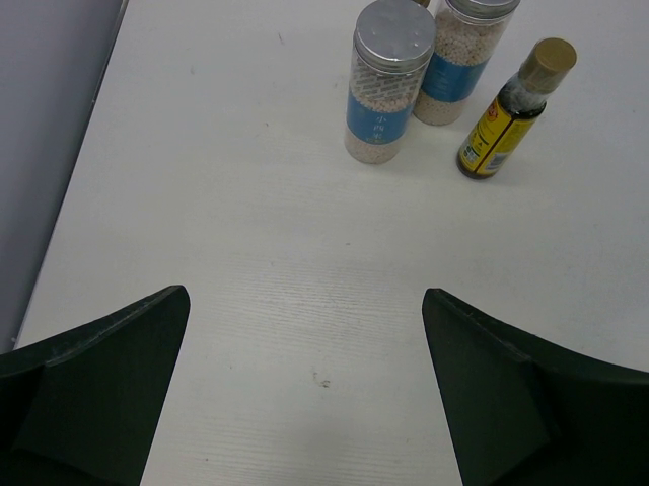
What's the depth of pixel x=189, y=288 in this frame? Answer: ~36.8 cm
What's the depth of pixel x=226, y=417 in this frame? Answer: ~33.5 cm
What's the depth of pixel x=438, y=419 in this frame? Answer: ~33.2 cm
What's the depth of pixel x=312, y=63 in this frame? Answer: ~43.7 cm
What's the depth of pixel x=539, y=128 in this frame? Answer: ~40.9 cm
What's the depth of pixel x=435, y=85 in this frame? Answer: ~36.1 cm
